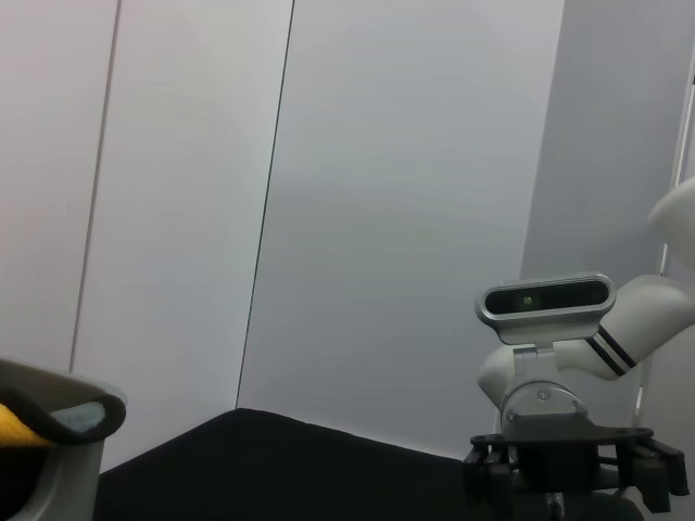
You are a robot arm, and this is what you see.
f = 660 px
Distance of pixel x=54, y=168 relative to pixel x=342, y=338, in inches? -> 19.8 inches
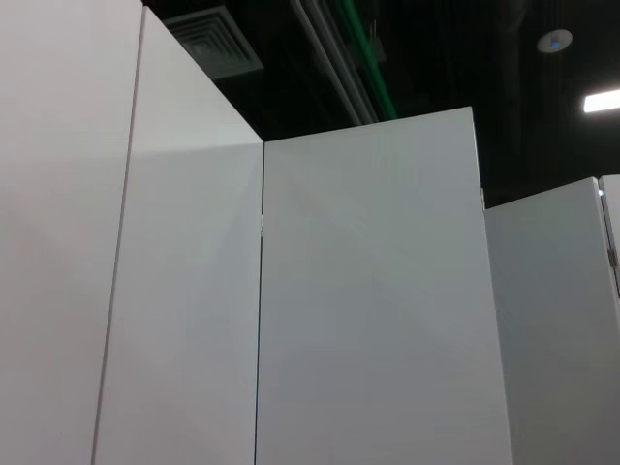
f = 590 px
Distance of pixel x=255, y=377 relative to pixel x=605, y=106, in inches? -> 150.2 inches
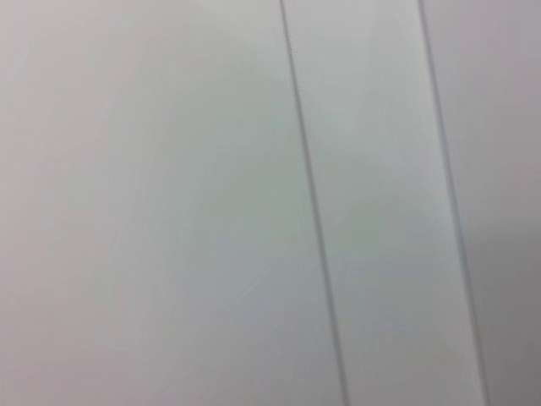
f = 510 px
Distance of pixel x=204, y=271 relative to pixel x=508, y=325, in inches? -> 23.0 inches
